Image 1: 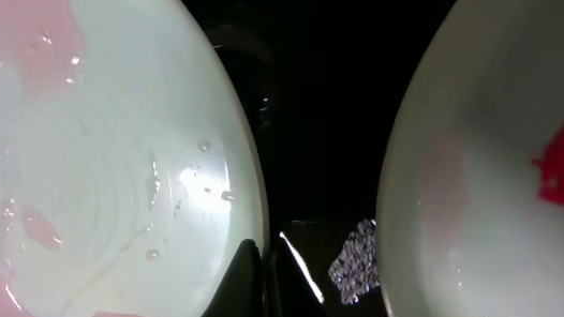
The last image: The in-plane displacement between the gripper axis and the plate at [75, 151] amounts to 0.06 m left and 0.02 m up.
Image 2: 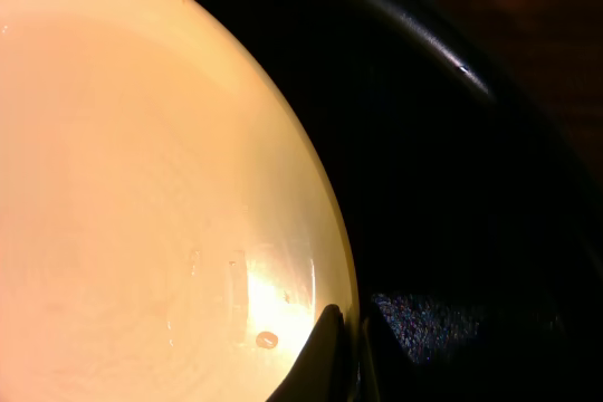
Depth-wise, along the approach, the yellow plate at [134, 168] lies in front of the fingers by 0.03 m.
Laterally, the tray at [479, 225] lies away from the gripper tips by 0.04 m right.
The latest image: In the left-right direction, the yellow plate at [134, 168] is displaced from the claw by 0.06 m left.
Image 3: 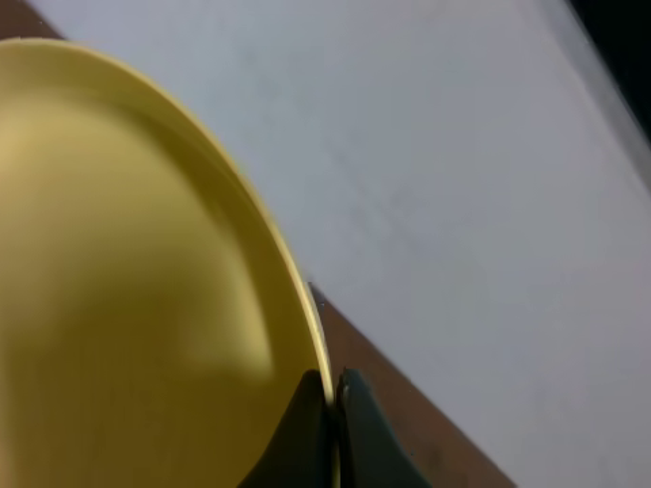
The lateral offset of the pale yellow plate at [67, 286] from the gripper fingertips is 0.07 m left.
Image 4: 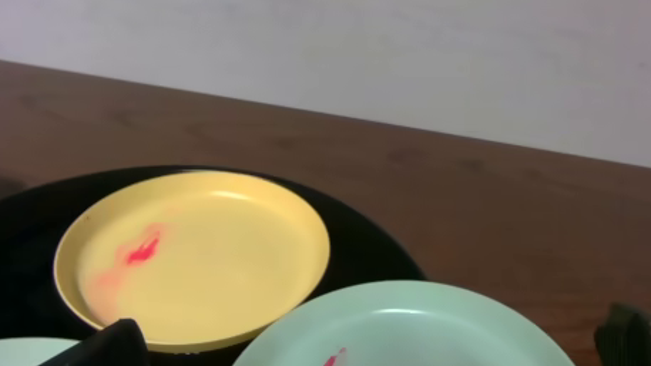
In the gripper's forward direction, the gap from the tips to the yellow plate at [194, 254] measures 0.22 m.
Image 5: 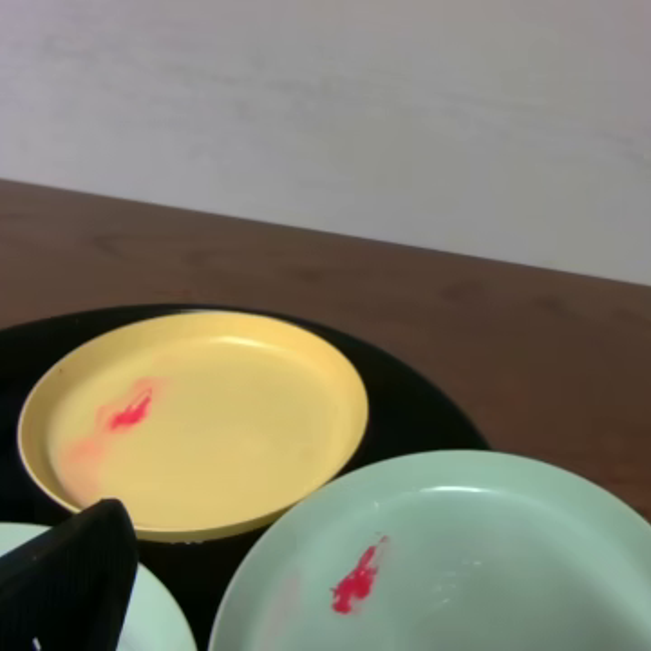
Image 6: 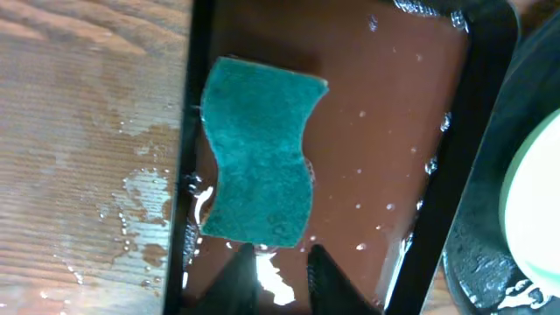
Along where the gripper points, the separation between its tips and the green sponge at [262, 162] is 0.09 m.
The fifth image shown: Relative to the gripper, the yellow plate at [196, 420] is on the left.
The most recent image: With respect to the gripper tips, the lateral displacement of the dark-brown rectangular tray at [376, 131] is 0.07 m right.
